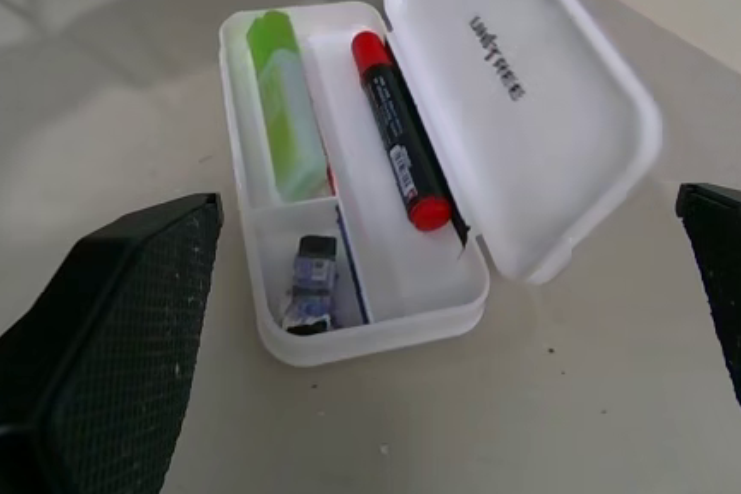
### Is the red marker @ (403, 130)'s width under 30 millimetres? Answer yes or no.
Yes.

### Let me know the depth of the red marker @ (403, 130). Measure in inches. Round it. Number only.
12

